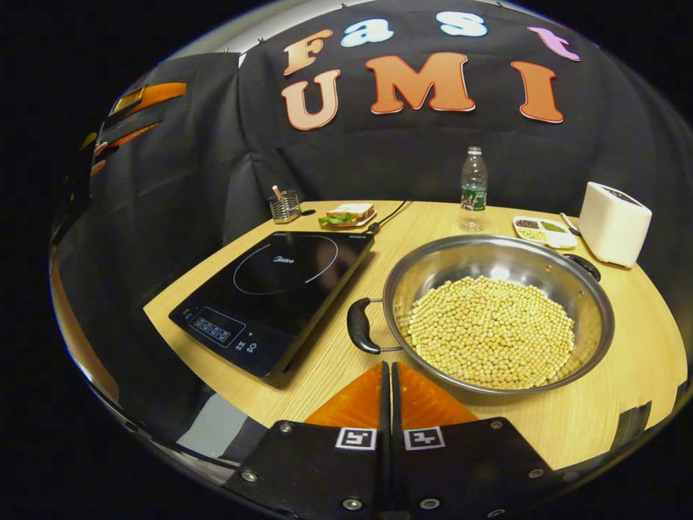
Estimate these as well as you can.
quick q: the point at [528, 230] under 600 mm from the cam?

yes

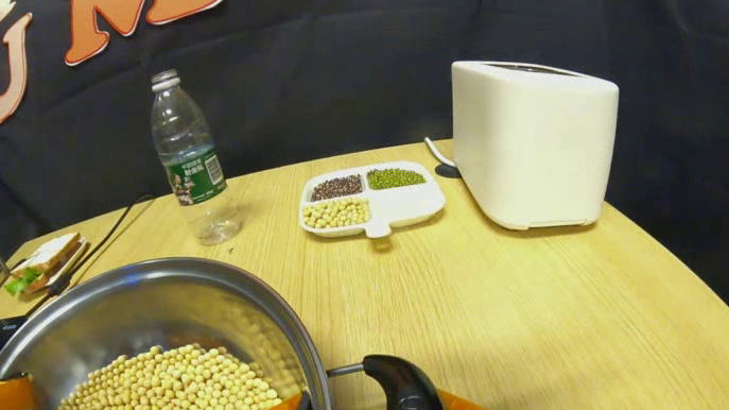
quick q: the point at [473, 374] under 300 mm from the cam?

yes

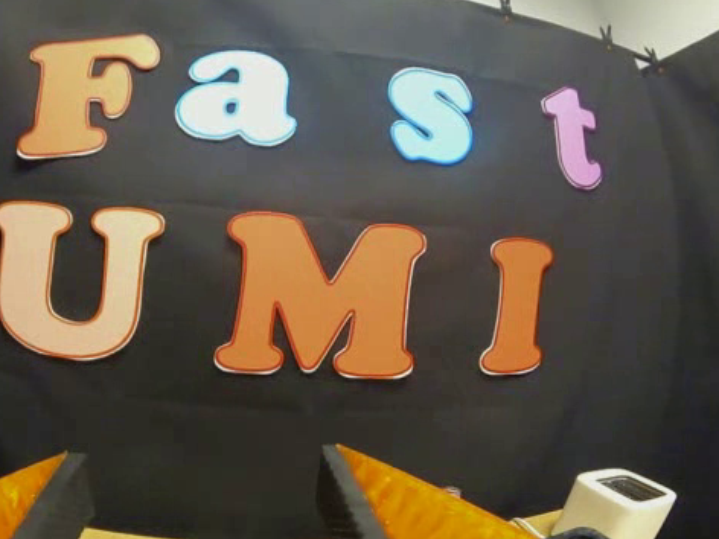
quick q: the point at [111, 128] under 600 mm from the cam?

no

